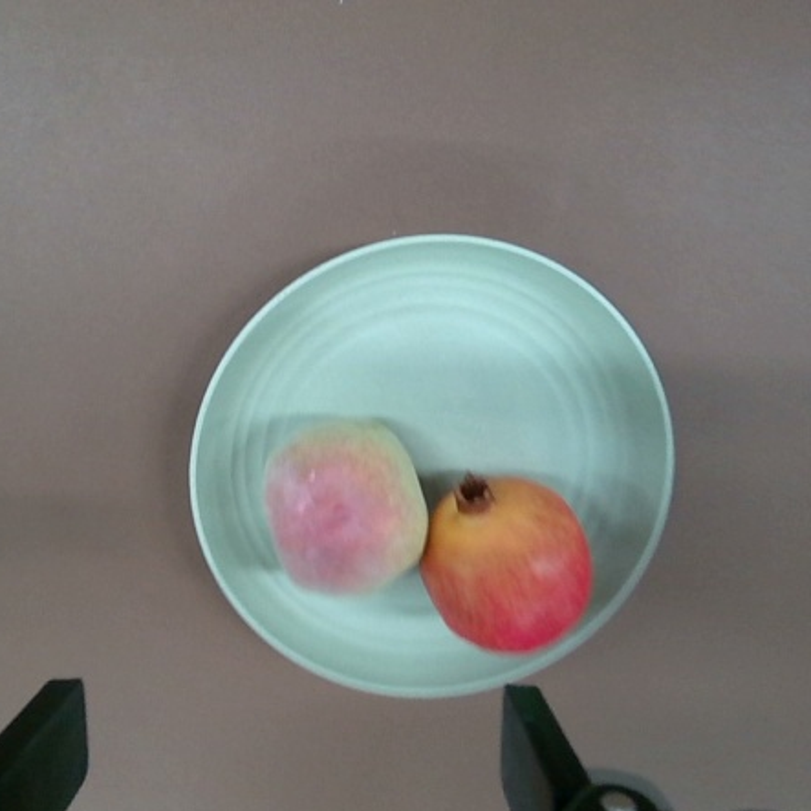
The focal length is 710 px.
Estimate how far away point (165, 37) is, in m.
0.300
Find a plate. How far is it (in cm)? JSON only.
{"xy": [489, 350], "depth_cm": 33.6}
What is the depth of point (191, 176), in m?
0.315
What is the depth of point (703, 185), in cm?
32.2
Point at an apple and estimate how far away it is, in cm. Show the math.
Position in the image: (508, 566)
Opposite edges: (491, 650), (527, 479)
Apparent size = √((527 - 491)² + (650 - 479)²) = 175 px
Physical size ≈ 7.6 cm
Distance from the camera = focal length × physical size / apparent size = 710 × 7.6 / 175 = 30.8 cm
